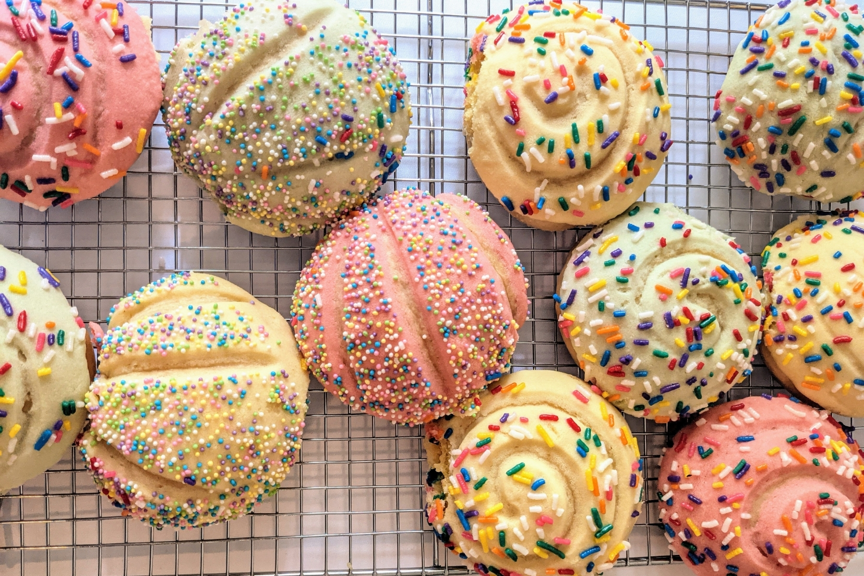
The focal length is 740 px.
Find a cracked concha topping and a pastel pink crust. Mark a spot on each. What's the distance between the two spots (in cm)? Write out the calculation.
Cracked concha topping: at (194, 403), depth ≈ 28.8 cm
Pastel pink crust: at (410, 306), depth ≈ 29.7 cm
Difference in the image plane ≈ 9.2 cm
Depth difference = 29.7 − 28.8 = 0.9 cm
Distance = √(difference in the image plane² + depth difference²) = √(9.2² + 0.9²) = 9.2 cm
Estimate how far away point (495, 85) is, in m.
0.314
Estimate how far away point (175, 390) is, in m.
0.288
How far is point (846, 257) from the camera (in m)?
0.336
